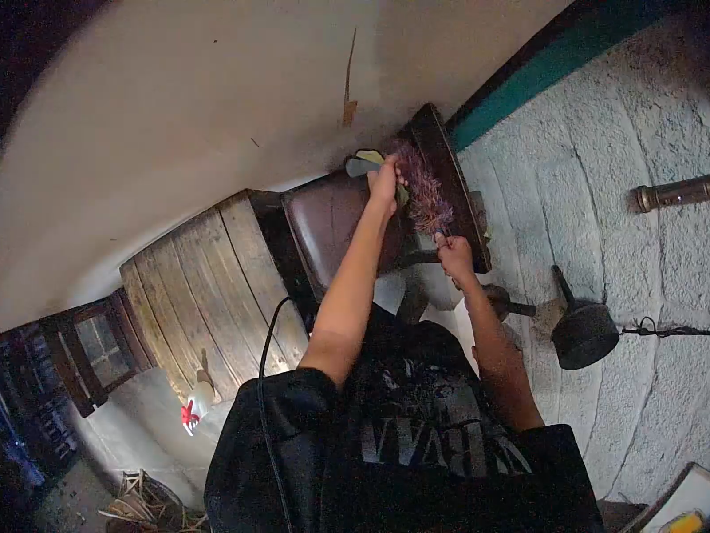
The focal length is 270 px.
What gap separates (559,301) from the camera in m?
0.620

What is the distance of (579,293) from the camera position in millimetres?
522

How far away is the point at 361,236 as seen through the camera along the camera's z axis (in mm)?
434

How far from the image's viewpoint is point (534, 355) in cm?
81.3

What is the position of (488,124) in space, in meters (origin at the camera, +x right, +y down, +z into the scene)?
(0.393, -0.430, 0.665)

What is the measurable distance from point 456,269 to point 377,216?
184 mm

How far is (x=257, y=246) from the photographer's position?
0.763 m

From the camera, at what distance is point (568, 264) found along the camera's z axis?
0.543 m

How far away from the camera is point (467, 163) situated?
91.3cm

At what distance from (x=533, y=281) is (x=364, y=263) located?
0.648m

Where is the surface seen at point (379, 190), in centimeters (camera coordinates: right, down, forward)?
(4.2, -13.2, 46.3)

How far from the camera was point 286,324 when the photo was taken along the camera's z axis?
31.45 inches

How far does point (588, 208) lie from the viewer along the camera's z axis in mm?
431

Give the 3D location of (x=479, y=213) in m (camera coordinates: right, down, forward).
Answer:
(0.397, -0.172, 0.794)

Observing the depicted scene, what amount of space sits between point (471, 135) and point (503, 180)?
0.622 feet
